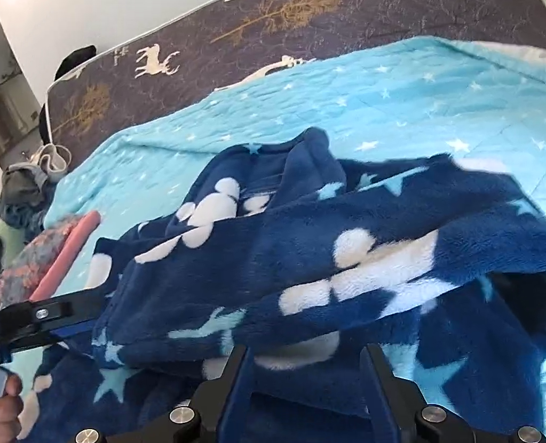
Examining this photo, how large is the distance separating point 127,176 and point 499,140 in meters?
0.89

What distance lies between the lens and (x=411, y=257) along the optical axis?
0.477ft

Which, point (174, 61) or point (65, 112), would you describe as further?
point (65, 112)

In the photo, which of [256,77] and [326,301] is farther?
[256,77]

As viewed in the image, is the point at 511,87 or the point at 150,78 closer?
the point at 511,87

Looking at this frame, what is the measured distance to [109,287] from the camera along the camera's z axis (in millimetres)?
322

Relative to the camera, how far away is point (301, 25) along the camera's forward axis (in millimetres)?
827

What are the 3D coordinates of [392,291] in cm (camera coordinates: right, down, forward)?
(5.6, 3.2, 14.5)

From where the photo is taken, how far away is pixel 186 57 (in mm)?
1024

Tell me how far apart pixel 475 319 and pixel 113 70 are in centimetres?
145.7

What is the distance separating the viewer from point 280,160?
0.39 meters

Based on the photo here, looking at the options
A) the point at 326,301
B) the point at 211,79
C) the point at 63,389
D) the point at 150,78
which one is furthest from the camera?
the point at 150,78

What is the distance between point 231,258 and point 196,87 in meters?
0.88

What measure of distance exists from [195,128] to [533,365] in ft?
2.72

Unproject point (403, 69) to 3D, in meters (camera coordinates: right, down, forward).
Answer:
(0.270, -0.343, 0.627)

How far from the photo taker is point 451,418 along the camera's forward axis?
0.06 m

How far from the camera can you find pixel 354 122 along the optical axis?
2.034 ft

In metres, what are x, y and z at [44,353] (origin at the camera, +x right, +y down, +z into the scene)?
(-0.252, 0.128, 0.272)

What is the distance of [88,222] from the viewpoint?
0.62 meters

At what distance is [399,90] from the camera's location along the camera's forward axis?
610mm

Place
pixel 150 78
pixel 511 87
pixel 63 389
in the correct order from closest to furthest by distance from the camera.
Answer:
pixel 63 389 → pixel 511 87 → pixel 150 78

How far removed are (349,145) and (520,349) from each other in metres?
0.33

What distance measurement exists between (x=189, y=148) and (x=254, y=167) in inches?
17.38
